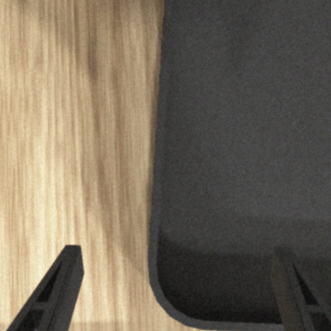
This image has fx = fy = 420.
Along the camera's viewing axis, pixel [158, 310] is 209 mm out.
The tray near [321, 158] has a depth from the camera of 221 mm.
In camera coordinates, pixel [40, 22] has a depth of 228 mm.
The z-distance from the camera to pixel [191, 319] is 182 mm.
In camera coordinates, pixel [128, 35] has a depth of 229 mm.
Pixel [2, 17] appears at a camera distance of 227 mm.
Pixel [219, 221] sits 213 mm from the camera.
